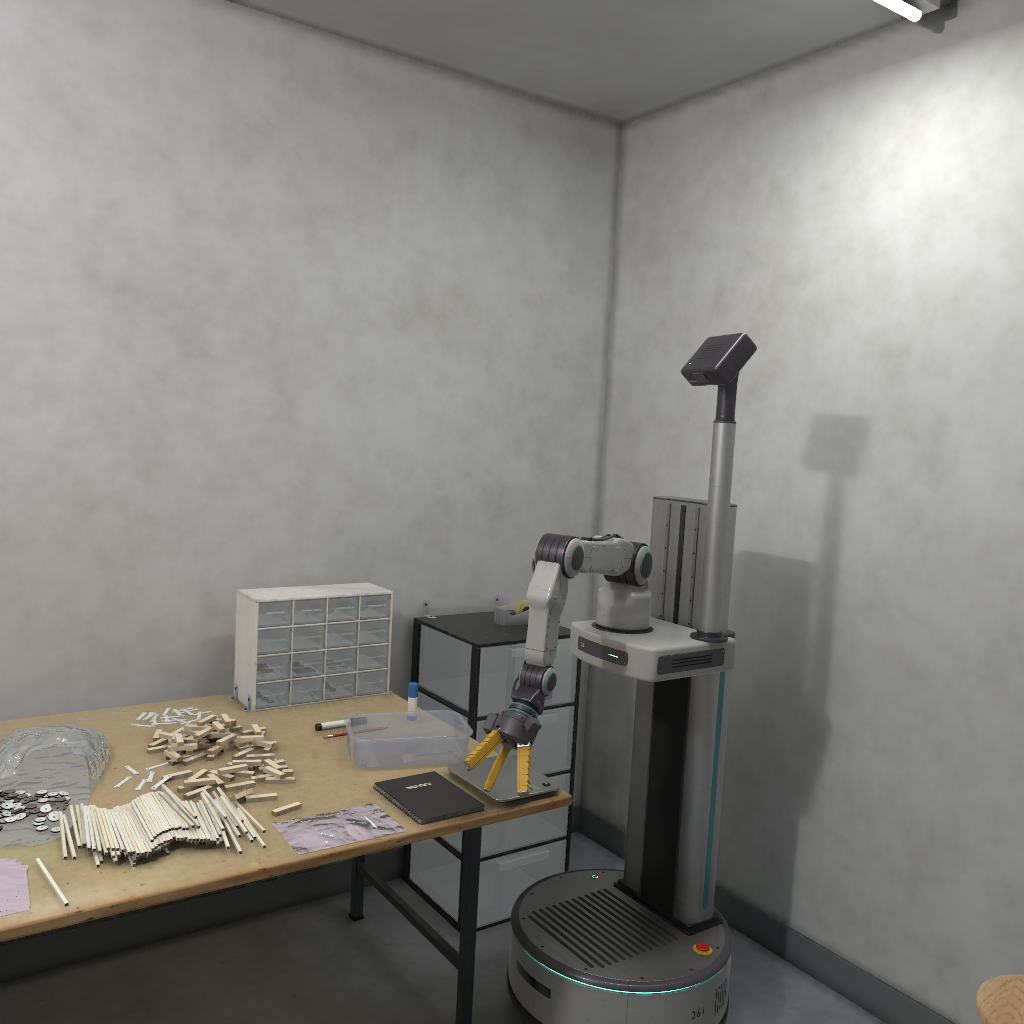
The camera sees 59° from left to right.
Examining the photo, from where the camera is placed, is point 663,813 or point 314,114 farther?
point 314,114

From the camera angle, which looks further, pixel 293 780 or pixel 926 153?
pixel 926 153

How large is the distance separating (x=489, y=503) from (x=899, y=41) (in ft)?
5.778

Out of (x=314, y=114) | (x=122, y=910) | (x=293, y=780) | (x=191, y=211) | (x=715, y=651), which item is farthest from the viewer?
(x=314, y=114)

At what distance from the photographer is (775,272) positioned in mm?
2680

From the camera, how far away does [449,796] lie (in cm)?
188.5

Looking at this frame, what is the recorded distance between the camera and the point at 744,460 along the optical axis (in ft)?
9.122

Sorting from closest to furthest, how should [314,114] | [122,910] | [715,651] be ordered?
[122,910], [715,651], [314,114]

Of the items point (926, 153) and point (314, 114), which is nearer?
point (926, 153)

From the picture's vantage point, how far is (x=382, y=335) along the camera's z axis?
2790 millimetres

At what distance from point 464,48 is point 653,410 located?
126.8 centimetres

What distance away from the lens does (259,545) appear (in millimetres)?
2637

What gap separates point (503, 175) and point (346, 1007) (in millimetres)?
2491

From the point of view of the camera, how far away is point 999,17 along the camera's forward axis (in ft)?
7.019

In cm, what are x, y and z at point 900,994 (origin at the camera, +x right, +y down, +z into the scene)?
(100.4, 124.7, 234.9)

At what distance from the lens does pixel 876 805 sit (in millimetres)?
2417

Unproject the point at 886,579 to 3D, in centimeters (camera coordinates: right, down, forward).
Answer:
(98.5, 17.7, 238.9)

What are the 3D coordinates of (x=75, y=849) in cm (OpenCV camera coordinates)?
(-76.7, 59.3, 159.7)

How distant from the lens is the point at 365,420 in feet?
9.143

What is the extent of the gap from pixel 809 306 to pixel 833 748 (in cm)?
124.4

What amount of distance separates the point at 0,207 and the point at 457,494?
1491 millimetres

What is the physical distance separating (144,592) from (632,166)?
214.1 cm

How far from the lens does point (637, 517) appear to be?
3.177 meters
